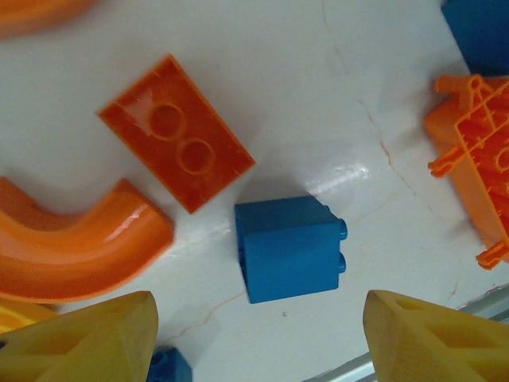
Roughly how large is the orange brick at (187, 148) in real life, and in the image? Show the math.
Physical size ~ 4.6 cm
Edges: (134, 84), (221, 189)
Size in the image = sqrt((221 - 134)**2 + (189 - 84)**2) = 136 px
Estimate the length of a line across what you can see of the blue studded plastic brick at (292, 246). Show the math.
Physical size ~ 4.2 cm
Edges: (287, 199), (298, 296)
Size in the image = sqrt((298 - 287)**2 + (296 - 199)**2) = 98 px
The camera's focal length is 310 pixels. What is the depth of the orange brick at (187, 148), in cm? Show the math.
Distance from the camera = focal length * physical size / size in the image = 310 * 4.6 / 136 = 10.5 cm
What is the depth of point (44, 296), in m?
0.122
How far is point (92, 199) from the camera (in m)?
0.131
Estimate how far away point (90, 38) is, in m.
0.114
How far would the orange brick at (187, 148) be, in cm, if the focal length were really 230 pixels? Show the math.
Distance from the camera = focal length * physical size / size in the image = 230 * 4.6 / 136 = 7.8 cm
